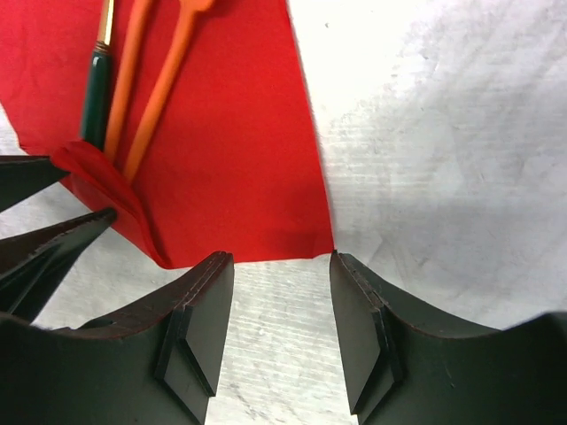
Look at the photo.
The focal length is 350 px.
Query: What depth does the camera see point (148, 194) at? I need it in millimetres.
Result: approximately 208mm
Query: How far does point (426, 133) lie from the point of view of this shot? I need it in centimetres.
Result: approximately 15.0cm
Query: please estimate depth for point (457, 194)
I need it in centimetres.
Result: approximately 15.2cm
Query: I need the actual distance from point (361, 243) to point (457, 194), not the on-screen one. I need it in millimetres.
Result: approximately 49mm
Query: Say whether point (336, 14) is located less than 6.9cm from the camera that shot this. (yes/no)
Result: no
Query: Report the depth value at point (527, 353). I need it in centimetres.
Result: approximately 3.6cm
